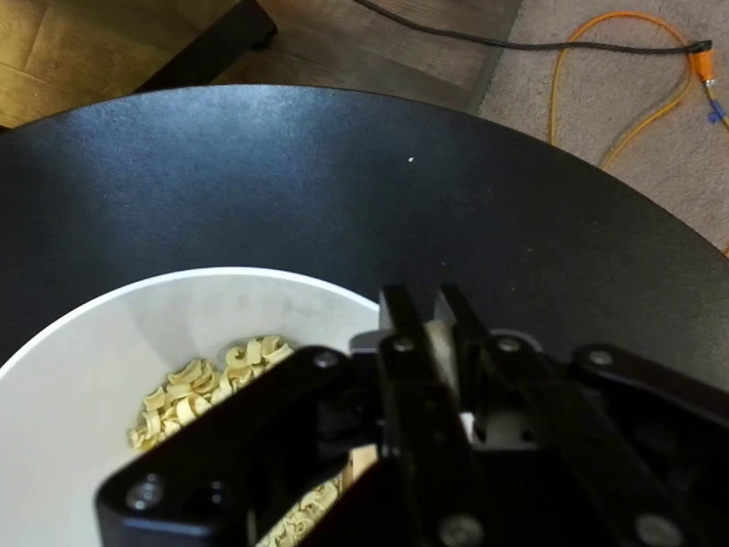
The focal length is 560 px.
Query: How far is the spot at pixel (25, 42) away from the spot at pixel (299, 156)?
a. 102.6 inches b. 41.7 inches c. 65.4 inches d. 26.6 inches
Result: b.
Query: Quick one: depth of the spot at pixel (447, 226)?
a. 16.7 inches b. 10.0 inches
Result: a.
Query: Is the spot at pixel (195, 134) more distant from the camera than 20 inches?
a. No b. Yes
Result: a.
